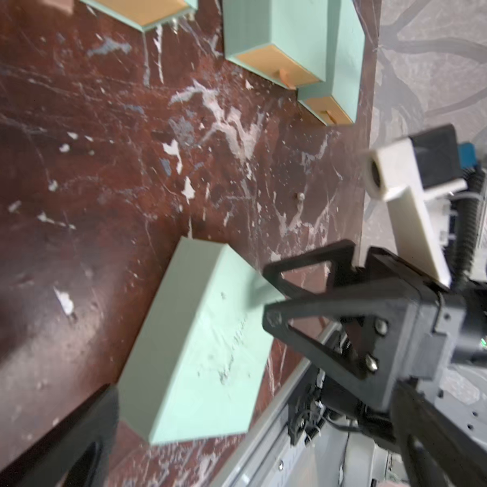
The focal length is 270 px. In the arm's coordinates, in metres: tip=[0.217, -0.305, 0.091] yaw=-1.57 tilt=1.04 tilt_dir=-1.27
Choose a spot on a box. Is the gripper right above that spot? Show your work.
Box: pixel (275, 33)
Spot straight below the gripper: (116, 332)
Offset right in the image ≈ 0.088 m
Offset up in the image ≈ 0.147 m
Image right, in the arm's axes = (cos(yaw), sin(yaw)) = (cos(-1.57), sin(-1.57)) = (0.001, -1.000)
Image up, in the arm's axes = (-sin(yaw), cos(yaw)) = (1.000, 0.001)
Move = offset right × image right + offset up × image up = 0.088 × (0.001, -1.000) + 0.147 × (1.000, 0.001) = (0.147, -0.088) m
New position = tip + move = (0.217, -0.305) + (0.147, -0.088) = (0.364, -0.393) m
Distance to move = √(0.147² + (-0.088)²) = 0.171 m
Lined up (within 0.02 m)? 0.171 ≥ 0.02, so no
